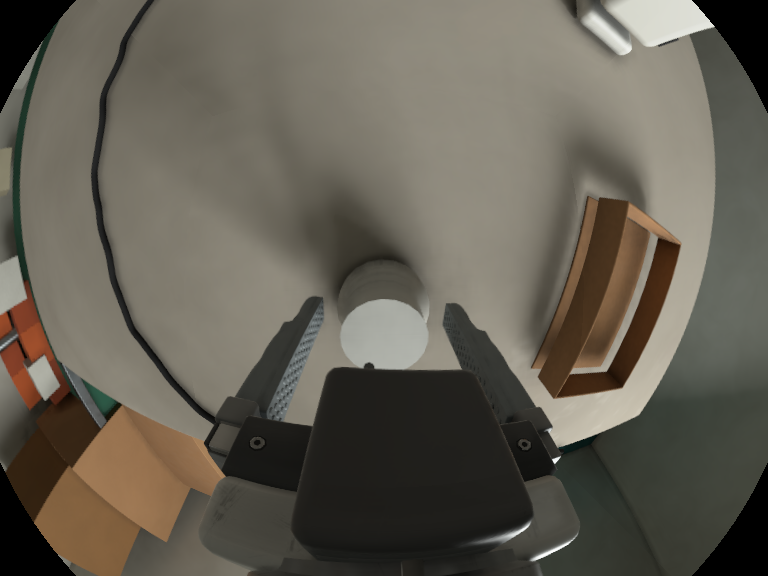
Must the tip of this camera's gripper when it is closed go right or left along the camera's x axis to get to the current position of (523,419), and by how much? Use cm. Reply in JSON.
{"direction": "right", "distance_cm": 4.7}

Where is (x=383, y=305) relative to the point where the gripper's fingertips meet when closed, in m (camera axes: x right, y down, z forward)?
(-0.001, -0.006, -0.029)

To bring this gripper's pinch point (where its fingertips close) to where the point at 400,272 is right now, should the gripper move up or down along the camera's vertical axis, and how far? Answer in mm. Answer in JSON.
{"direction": "up", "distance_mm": 26}

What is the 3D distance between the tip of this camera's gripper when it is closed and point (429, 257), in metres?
0.054

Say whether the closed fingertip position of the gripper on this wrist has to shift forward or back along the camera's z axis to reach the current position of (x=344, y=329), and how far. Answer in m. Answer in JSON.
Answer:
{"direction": "back", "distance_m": 0.024}

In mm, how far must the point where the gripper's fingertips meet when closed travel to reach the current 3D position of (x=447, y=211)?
84

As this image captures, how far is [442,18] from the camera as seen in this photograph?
0.376 ft

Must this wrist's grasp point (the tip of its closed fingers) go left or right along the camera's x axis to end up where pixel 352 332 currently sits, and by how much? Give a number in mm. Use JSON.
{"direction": "left", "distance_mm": 18}

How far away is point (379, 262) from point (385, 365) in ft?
0.233

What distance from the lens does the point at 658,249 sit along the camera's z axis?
0.160m

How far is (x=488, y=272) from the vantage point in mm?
190

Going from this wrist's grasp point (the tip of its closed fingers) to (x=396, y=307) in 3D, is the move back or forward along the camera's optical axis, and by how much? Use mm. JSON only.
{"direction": "back", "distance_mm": 29}

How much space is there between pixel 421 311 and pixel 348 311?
0.145 ft

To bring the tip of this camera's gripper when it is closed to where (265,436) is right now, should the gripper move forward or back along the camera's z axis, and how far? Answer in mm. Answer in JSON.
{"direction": "back", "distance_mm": 117}

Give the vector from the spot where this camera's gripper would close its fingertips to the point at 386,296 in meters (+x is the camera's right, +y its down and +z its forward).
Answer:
(0.001, -0.011, -0.027)

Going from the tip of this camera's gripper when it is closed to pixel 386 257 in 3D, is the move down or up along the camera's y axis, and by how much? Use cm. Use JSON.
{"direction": "up", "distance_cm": 3.8}

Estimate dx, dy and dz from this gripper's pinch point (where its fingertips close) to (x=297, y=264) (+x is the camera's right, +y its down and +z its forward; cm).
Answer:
(-6.6, -3.4, 1.8)

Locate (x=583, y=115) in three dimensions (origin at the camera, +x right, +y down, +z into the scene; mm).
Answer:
(178, -154, 139)

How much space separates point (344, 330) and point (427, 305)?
0.065 meters

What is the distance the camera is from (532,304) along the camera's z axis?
7.94 inches
